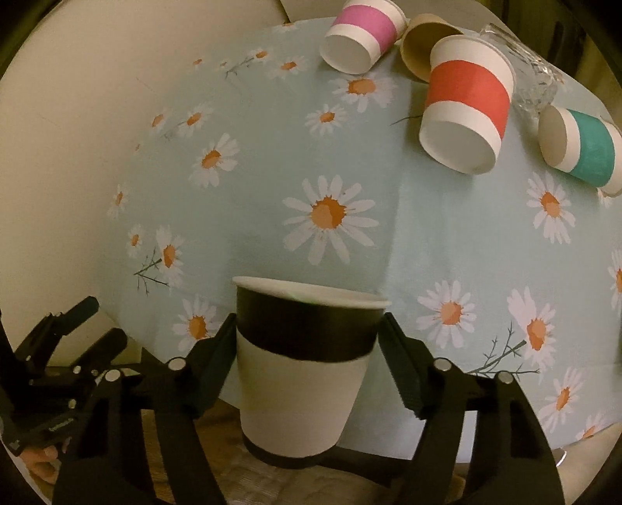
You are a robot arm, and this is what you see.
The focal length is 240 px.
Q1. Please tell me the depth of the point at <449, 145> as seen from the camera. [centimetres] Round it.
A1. 12

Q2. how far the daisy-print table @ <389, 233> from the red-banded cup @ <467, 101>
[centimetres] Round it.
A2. 10

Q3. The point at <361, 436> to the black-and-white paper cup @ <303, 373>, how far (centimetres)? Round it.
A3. 9

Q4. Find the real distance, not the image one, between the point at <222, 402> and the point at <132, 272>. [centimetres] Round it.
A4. 17

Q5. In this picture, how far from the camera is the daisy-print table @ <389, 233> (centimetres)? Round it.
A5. 14

